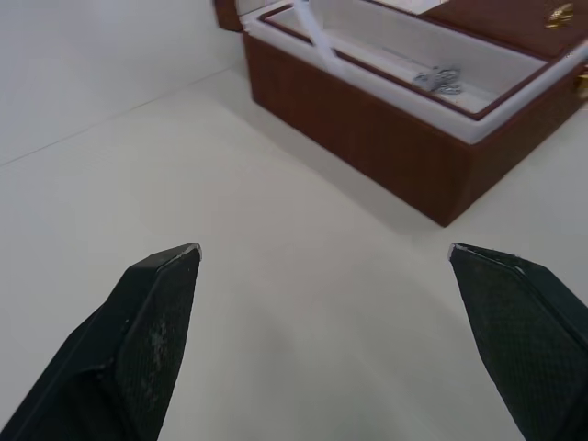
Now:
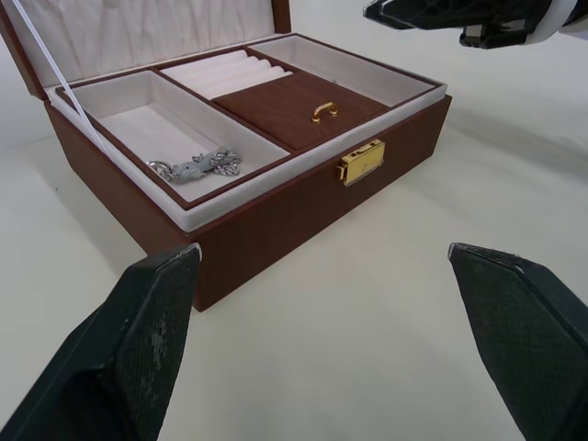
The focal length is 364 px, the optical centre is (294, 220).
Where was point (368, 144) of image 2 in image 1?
out of view
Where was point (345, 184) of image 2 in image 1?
[582, 95]
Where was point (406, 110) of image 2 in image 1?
out of view
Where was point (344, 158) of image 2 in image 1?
[586, 66]
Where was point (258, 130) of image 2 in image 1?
[493, 41]
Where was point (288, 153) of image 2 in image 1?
[544, 62]
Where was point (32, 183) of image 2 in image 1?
[230, 116]
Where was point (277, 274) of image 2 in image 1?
[509, 191]
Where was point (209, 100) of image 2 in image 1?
[418, 14]
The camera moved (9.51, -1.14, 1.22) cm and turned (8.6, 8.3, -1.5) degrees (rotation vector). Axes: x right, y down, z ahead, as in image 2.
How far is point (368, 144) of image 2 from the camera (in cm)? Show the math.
Same point in image 1: out of view, so can't triangulate
Estimated depth ~ 20.8 cm
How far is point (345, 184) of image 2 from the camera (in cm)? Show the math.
Same point in image 1: (582, 95)
Lens distortion: small
Without the rotation = (582, 95) rotated by (-8.6, -8.3, 1.5) degrees = (499, 168)
Disparity in x = 499 - 345 = 154 px
Pixels from centre = 499 - 294 = 205 px
Depth = (focal length * move right - pixels from centre * move ahead) / disparity = (364 * 9.51 - 205 * 1.22) / 154 = (3461.64 - 250.1) / 154 = 3211.54 / 154 = 20.9 cm
